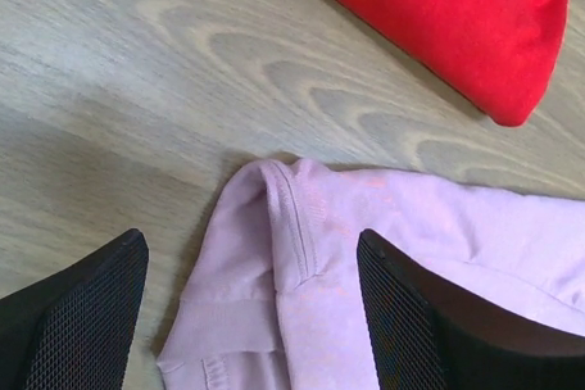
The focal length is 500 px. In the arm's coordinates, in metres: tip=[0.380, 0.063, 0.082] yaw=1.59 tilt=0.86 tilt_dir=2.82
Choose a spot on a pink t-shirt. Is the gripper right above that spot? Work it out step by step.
Pink t-shirt: pixel (264, 361)
Going straight down, the gripper lands at: (198, 211)
Gap right in the picture ~ 0.028 m
Gap up in the picture ~ -0.069 m
Picture right, in the arm's axes = (cos(yaw), sin(yaw)) = (cos(1.59), sin(1.59)) = (-0.019, 1.000)
Picture up, in the arm's axes = (-sin(yaw), cos(yaw)) = (-1.000, -0.019)
Move = gap right * picture right + gap up * picture up = 0.028 * (-0.019, 1.000) + (-0.069) * (-1.000, -0.019) = (0.068, 0.029) m
New position = tip + move = (0.380, 0.063) + (0.068, 0.029) = (0.448, 0.092) m
Distance to move = sqrt(0.068**2 + 0.029**2) = 0.074 m
Lined up (within 0.02 m)? 0.074 >= 0.02, so no
